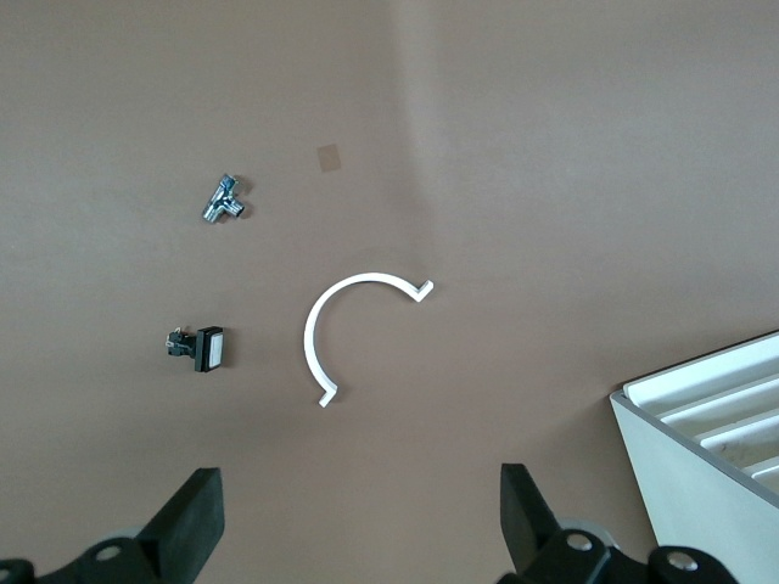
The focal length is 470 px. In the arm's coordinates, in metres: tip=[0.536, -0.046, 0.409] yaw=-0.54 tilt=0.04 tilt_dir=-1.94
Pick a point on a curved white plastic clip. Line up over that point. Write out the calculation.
Curved white plastic clip: pixel (418, 292)
Going straight down, the gripper lands at: (383, 304)
Gap right in the picture ~ 0.042 m
Gap up in the picture ~ 0.015 m
Picture right, in the arm's axes = (cos(yaw), sin(yaw)) = (cos(-0.54), sin(-0.54)) = (0.858, -0.514)
Picture up, in the arm's axes = (-sin(yaw), cos(yaw)) = (0.514, 0.858)
Move = gap right * picture right + gap up * picture up = 0.042 * (0.858, -0.514) + 0.015 * (0.514, 0.858) = (0.044, -0.009) m
Target = tip + move = (0.536, -0.046) + (0.044, -0.009) = (0.580, -0.055) m
Distance to move = sqrt(0.044**2 + (-0.009)**2) = 0.045 m
Already lined up (within 0.02 m)? 0.045 >= 0.02, so no
